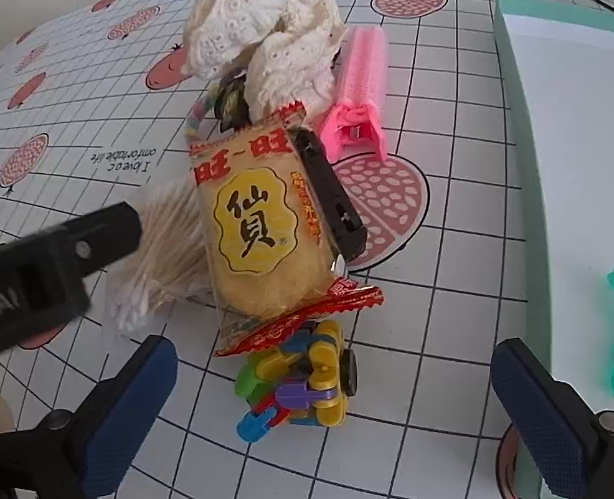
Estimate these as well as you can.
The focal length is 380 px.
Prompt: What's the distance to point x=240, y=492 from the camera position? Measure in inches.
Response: 5.2 in

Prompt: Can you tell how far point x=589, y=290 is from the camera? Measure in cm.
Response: 13.3 cm

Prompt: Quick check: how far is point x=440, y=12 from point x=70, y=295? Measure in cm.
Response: 31.0 cm

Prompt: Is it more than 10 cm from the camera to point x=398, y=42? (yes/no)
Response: yes

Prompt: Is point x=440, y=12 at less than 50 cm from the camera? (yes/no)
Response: yes

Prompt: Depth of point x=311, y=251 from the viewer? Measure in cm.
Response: 11.9 cm

